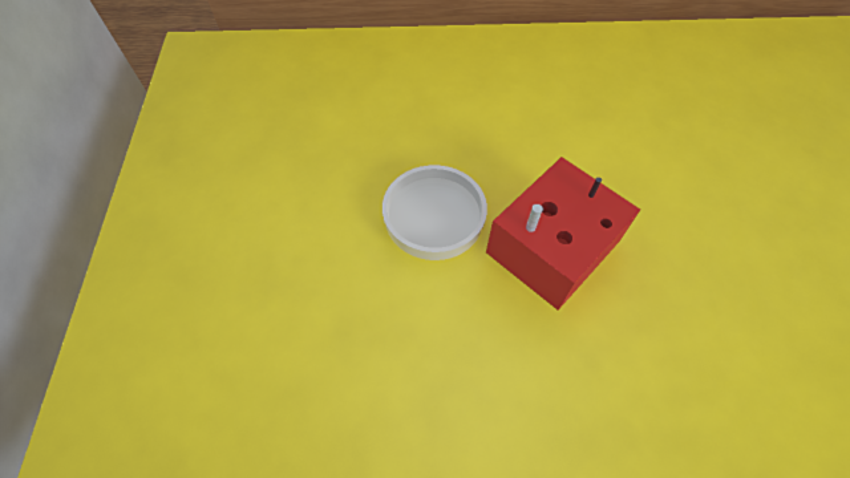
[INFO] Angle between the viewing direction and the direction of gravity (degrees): 30°
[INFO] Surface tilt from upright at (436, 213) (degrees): 90°
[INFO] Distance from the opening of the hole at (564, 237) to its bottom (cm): 1.3 cm
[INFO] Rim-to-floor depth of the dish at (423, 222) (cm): 1.3 cm
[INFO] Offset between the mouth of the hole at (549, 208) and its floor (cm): 1.7 cm
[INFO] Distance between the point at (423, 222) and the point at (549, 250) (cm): 12.9 cm
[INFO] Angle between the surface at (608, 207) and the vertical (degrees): 90°
